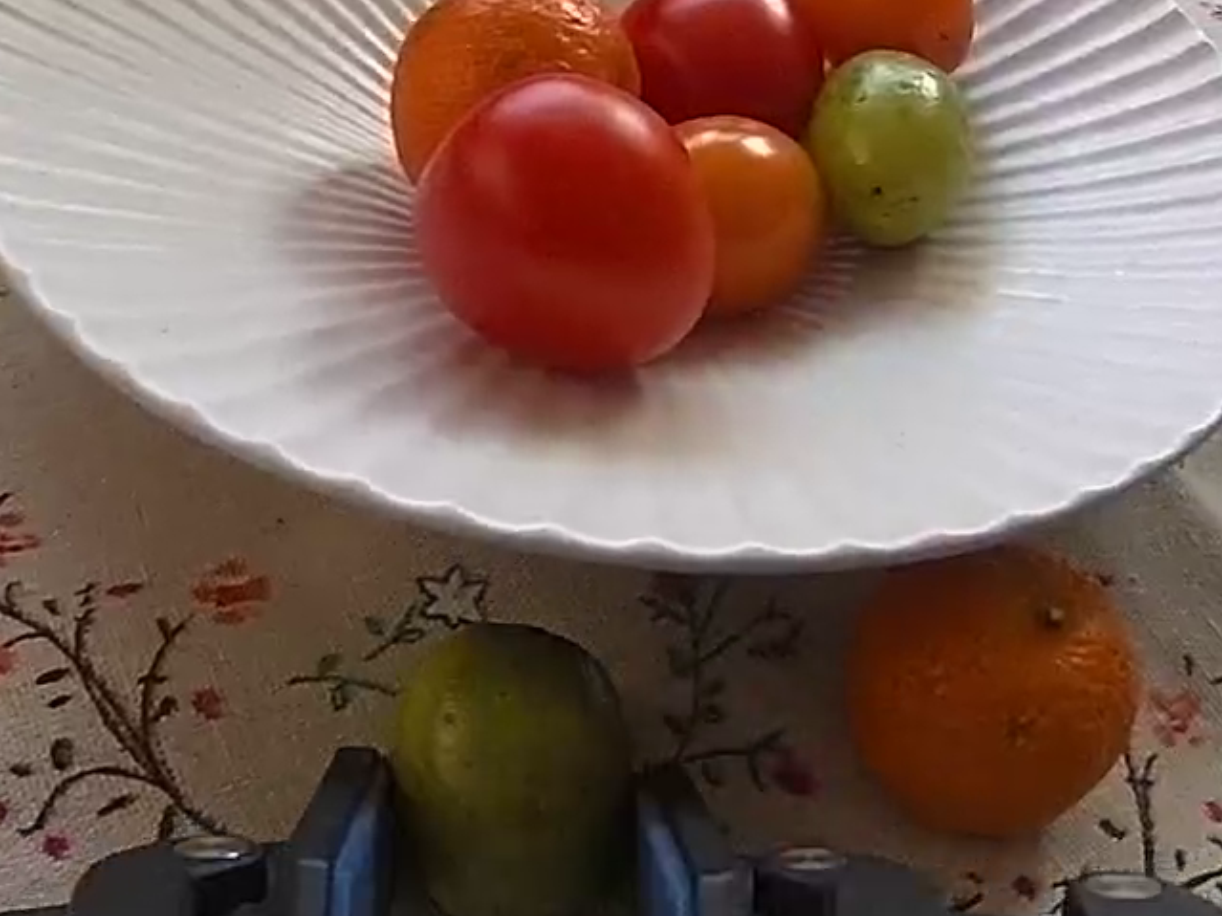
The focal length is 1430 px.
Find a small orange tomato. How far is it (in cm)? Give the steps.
Pixel: (765, 194)
Opposite edges: (744, 120), (773, 303)
Span in pixels = sqrt((773 - 744)**2 + (303 - 120)**2) = 185 px
Physical span ~ 2.8 cm
Distance from the camera = focal length * physical span / span in pixels = 1430 * 2.8 / 185 = 21.6 cm
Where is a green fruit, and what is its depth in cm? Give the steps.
Pixel: (511, 756)
Opposite edges: (396, 779), (630, 779)
Span in pixels = 630 - 396 = 234 px
Physical span ~ 2.5 cm
Distance from the camera = focal length * physical span / span in pixels = 1430 * 2.5 / 234 = 15.3 cm
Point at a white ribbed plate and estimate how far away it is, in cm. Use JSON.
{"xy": [171, 48], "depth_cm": 22.4}
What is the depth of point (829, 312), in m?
0.214
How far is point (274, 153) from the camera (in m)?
0.221
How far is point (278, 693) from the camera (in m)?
0.178
